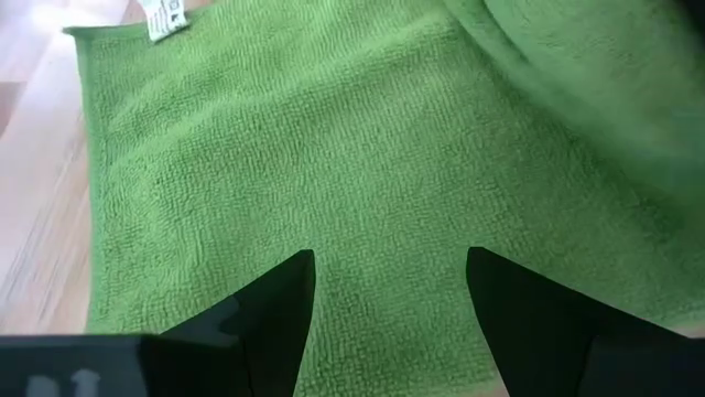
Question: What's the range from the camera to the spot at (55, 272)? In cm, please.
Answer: ~14.7 centimeters.

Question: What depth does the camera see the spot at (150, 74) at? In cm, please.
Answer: ~17.9 centimeters.

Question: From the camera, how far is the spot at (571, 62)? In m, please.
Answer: ~0.142 meters.

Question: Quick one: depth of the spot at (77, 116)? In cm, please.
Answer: ~17.6 centimeters.

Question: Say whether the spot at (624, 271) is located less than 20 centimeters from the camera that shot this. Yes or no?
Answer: Yes.

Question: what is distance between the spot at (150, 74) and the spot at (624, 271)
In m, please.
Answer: ~0.220 meters.

